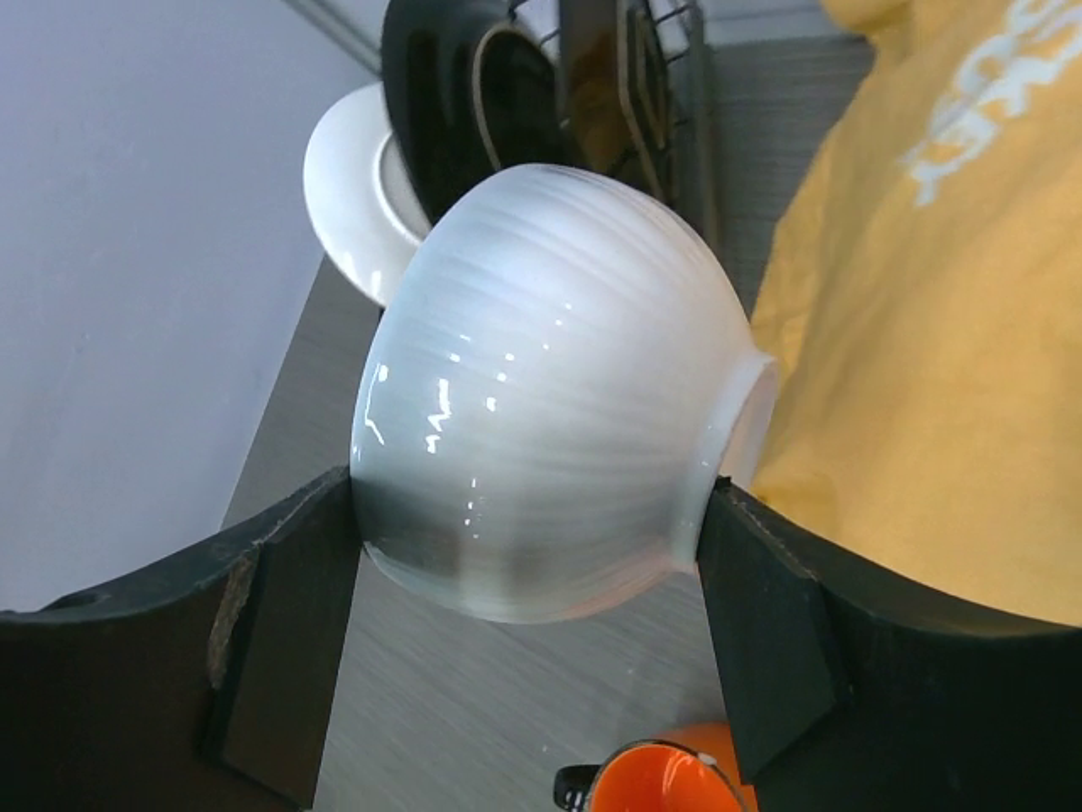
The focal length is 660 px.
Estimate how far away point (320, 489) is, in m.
0.12
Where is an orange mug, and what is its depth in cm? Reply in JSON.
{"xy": [617, 787], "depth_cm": 34.2}
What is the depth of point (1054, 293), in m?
0.23
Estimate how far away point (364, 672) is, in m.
0.56
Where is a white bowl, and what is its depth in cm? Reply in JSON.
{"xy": [565, 381], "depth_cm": 12.0}
